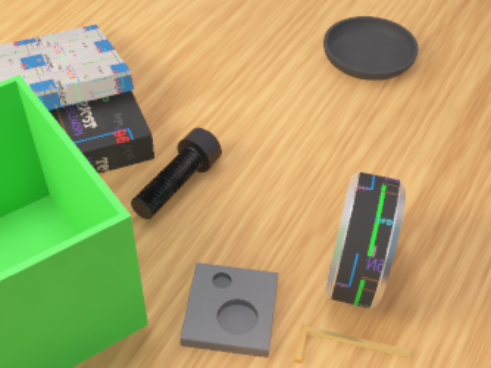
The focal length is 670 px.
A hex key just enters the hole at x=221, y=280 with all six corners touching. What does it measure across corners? ~1.3 cm.
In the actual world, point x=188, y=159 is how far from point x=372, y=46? ~23.7 cm.
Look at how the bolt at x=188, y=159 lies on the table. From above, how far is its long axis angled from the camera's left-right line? ~57°.
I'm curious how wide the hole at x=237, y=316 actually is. ~2.7 cm.
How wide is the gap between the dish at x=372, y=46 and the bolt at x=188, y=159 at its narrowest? ~15.1 cm.
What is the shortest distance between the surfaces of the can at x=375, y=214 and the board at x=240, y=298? ~3.2 cm.
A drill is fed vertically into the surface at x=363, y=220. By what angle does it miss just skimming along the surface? ~66°.
